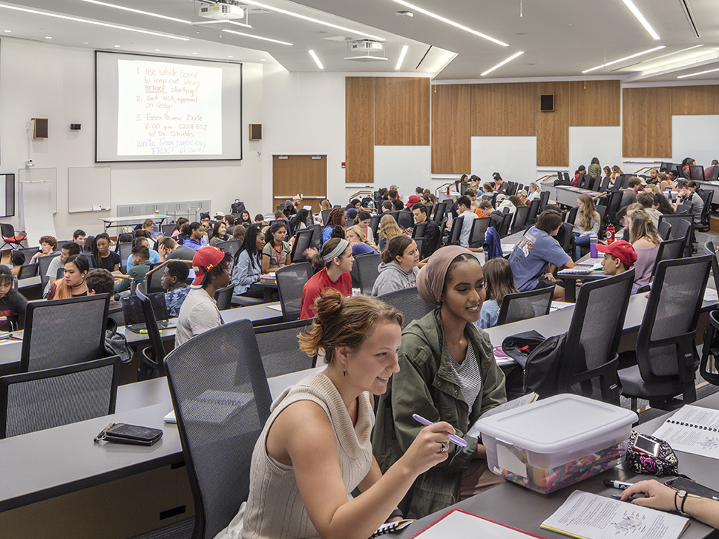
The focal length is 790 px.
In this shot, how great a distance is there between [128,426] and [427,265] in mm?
1191

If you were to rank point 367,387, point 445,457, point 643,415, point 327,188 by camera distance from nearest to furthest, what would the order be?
point 445,457, point 367,387, point 643,415, point 327,188

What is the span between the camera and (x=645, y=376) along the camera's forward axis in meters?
4.12

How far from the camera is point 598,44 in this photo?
1464 cm

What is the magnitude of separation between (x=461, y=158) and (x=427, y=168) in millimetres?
1022

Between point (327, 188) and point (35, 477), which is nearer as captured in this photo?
point (35, 477)

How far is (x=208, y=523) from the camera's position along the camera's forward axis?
6.99 ft

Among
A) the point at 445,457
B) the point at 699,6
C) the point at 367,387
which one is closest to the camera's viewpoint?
the point at 445,457

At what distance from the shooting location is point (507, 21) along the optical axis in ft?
39.8

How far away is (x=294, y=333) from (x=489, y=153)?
64.1 ft

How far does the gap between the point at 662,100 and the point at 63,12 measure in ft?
48.1

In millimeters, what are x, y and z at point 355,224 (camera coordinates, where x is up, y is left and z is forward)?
(550, 39, 9791)

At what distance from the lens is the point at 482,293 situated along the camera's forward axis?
8.92 ft

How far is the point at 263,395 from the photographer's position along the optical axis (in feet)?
8.16

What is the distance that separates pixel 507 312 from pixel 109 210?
16.1 metres

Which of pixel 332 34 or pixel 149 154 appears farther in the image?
pixel 149 154

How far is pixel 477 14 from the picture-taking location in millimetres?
11599

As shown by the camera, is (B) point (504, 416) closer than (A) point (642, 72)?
Yes

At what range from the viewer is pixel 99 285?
586cm

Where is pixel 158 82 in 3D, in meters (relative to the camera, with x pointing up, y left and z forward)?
(4.48, 4.81, 19.59)

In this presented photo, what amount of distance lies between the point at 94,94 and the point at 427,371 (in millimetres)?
17731

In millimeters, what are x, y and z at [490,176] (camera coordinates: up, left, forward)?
(2610, -3720, 22394)

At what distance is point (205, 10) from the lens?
12722mm
